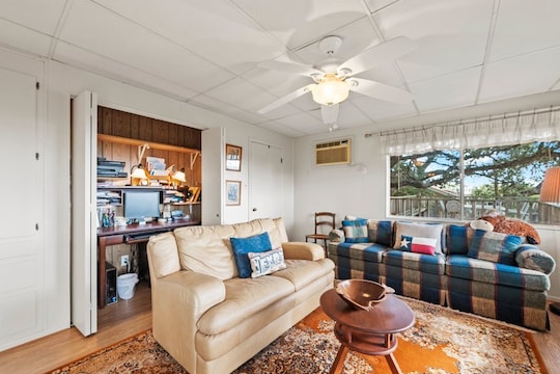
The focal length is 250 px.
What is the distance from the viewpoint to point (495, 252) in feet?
9.27

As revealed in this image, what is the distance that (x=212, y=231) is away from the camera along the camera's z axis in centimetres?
238

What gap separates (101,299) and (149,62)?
2462 mm

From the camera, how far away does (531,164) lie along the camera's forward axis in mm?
3258

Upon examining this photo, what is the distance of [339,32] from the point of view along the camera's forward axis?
1863 mm

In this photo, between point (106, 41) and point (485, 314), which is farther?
point (485, 314)

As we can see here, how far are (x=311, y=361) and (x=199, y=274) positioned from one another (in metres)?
1.06

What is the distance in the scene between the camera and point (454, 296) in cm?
275

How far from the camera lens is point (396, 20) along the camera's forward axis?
5.71 feet

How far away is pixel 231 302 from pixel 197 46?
2001mm

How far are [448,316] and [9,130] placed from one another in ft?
14.5

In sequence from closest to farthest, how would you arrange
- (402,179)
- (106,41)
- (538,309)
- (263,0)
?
(263,0) → (106,41) → (538,309) → (402,179)

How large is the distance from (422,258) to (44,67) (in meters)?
4.32

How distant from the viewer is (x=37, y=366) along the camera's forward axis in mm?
1713

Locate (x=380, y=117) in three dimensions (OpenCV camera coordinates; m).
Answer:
(1.55, -1.07, 3.94)

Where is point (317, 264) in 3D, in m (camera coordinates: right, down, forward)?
(0.39, 0.83, 2.62)

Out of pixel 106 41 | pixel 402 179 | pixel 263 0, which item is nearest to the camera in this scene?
pixel 263 0

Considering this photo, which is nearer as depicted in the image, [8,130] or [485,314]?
[8,130]

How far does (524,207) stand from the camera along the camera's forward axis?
327 cm

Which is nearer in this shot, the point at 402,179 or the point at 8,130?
the point at 8,130

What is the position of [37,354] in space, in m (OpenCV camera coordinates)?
(-1.92, 1.33, 1.83)

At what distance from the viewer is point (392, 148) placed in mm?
4002

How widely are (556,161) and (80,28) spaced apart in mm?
5021
